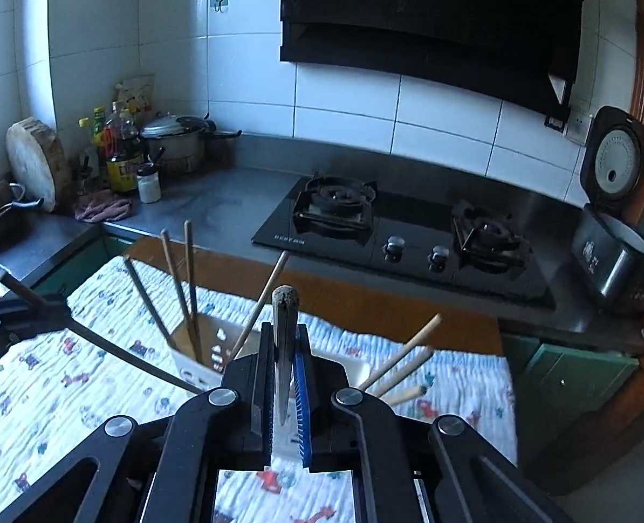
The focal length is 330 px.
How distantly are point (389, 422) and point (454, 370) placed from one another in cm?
46.5

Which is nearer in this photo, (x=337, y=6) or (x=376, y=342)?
(x=376, y=342)

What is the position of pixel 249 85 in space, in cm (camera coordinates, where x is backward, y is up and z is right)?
(-98.9, 59.4, -22.8)

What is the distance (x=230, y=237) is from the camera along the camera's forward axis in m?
0.75

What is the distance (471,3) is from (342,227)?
0.73 metres

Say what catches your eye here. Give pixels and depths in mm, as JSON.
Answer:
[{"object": "holder", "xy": [193, 369], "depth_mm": 287}, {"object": "chopping block", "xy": [37, 161], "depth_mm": 625}]

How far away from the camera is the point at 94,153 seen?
82.0 cm

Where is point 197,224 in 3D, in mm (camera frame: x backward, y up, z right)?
(-782, 92, -309)

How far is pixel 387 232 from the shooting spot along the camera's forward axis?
83.7cm

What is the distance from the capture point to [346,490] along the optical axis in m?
0.32

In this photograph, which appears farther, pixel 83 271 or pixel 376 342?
pixel 83 271

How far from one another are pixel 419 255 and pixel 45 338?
0.80 metres

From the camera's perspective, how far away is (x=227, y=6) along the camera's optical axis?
32.79 inches

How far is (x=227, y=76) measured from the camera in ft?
3.23

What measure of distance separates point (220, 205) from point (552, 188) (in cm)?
108.4

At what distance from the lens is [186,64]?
97.8 centimetres

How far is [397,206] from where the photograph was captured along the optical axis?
96.5cm

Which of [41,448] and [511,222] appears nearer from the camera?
[41,448]
